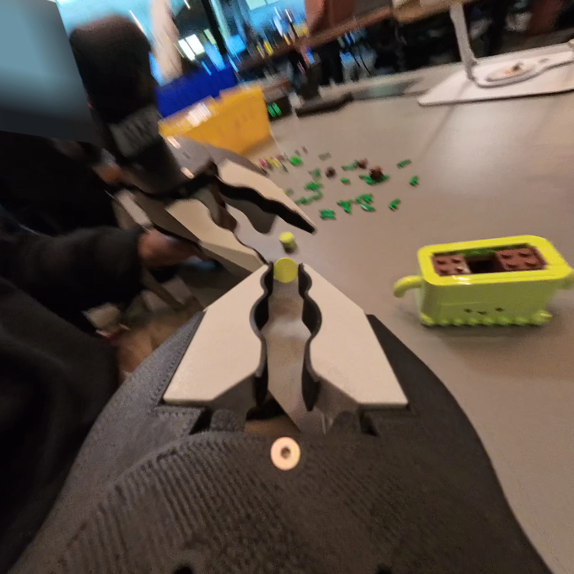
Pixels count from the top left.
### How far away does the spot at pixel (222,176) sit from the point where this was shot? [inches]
About 8.2 inches

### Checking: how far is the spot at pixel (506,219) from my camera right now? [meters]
About 0.205 meters

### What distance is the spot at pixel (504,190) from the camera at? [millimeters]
About 229 millimeters

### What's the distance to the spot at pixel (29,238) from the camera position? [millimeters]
About 286 millimeters

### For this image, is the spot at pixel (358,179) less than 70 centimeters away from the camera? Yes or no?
Yes

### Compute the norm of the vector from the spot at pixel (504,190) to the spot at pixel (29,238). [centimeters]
About 51.7 centimeters

